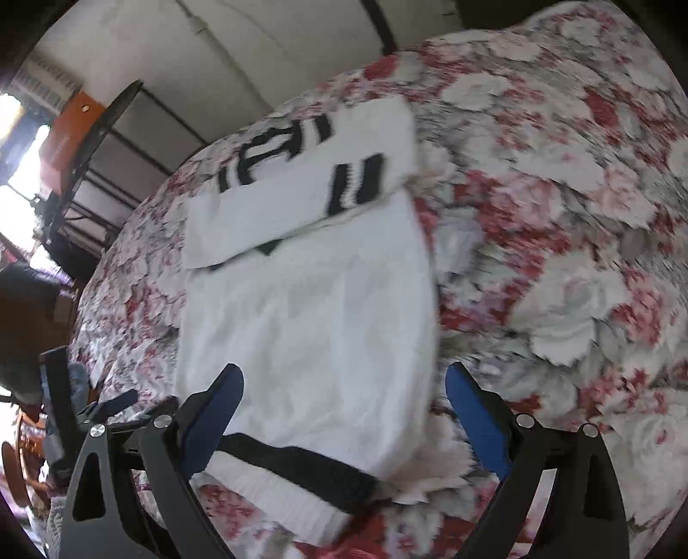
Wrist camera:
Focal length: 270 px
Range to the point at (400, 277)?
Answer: around 207 millimeters
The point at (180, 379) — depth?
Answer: around 309 millimeters
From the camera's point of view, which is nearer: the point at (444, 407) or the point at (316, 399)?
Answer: the point at (444, 407)
